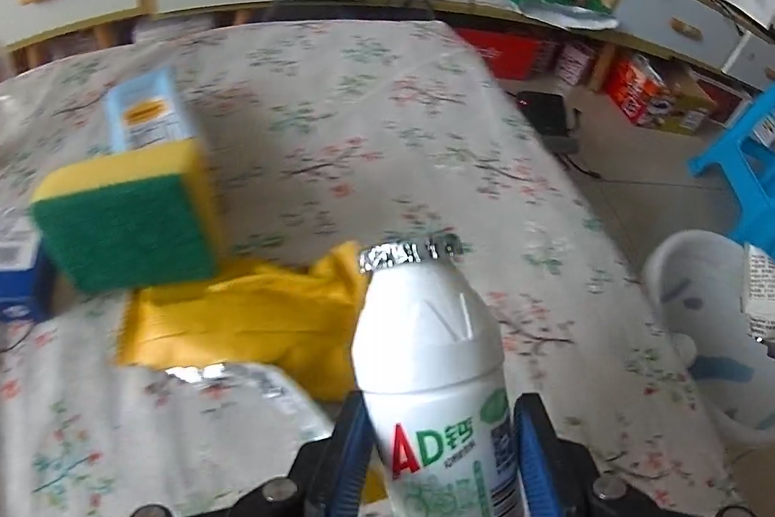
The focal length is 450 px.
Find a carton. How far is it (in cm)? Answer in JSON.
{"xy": [148, 108], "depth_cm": 20.2}
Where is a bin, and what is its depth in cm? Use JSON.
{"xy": [695, 274], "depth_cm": 37.1}
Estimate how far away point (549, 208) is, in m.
0.28
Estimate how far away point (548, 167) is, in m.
0.30
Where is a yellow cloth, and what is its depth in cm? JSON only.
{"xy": [270, 317], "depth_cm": 17.9}
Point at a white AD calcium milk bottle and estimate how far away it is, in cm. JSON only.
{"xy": [440, 418], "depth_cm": 9.7}
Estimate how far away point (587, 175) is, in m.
0.85
